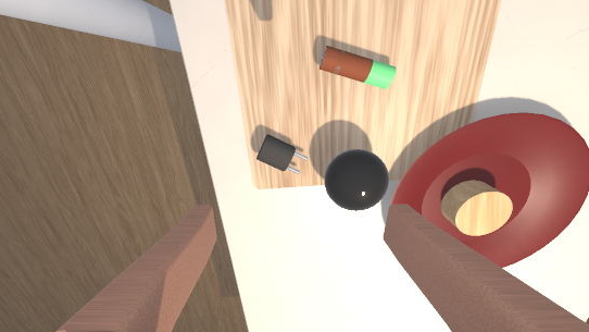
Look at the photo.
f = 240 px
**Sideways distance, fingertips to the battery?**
right: 6.2 cm

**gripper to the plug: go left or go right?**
left

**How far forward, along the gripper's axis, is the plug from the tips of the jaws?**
15.1 cm

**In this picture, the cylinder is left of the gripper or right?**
right

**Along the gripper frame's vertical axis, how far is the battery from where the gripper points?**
up: 7.9 cm

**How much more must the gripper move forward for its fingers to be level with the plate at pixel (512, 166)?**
15.9 cm

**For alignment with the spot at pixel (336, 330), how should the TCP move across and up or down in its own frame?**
right: 9.1 cm, down: 32.8 cm

